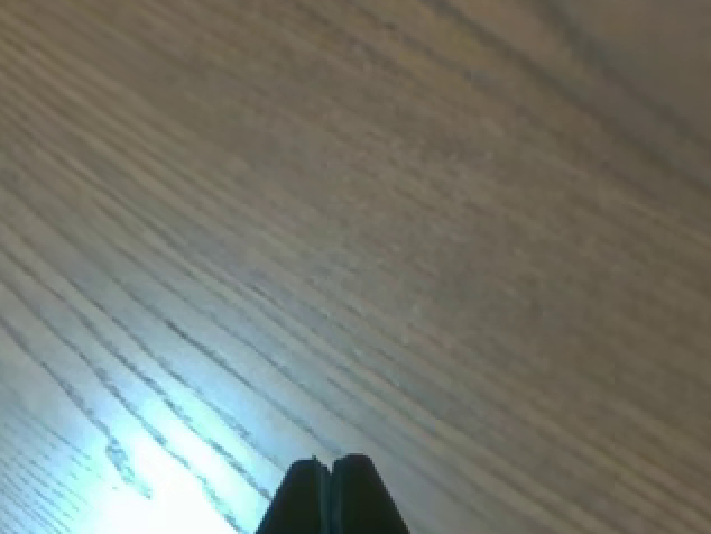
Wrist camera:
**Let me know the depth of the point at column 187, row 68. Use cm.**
28.3cm or so.

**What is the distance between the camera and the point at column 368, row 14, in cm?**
Roughly 26.6cm.

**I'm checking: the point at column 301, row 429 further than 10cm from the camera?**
Yes

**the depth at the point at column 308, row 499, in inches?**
Somewhere near 3.1in.

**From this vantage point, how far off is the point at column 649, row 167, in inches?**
It's roughly 9.6in from the lens.

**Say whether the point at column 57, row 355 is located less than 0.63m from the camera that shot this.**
Yes

